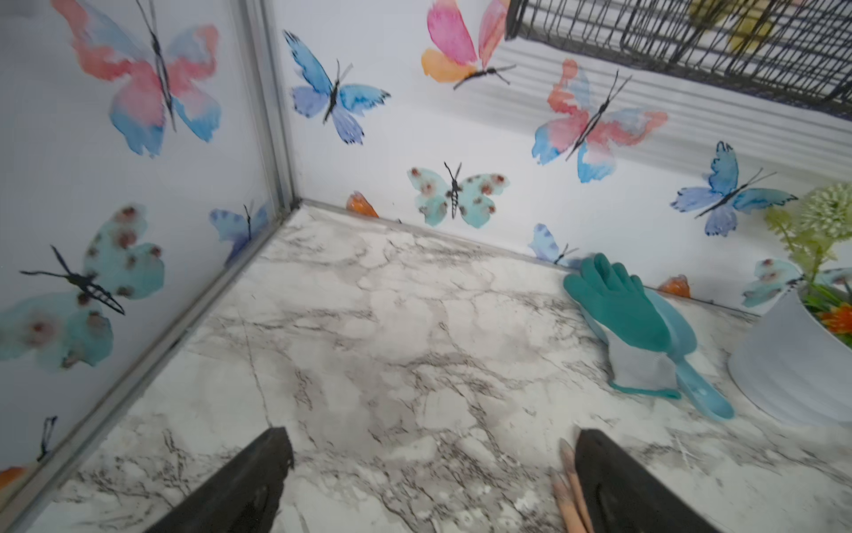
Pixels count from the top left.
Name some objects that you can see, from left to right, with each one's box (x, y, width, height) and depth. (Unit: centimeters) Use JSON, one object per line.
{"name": "wooden stick", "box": [550, 468, 37, 65], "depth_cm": 24.6}
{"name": "green gardening glove", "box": [564, 254, 107, 98], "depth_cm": 38.8}
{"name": "light blue plastic trowel", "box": [580, 290, 155, 131], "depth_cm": 30.0}

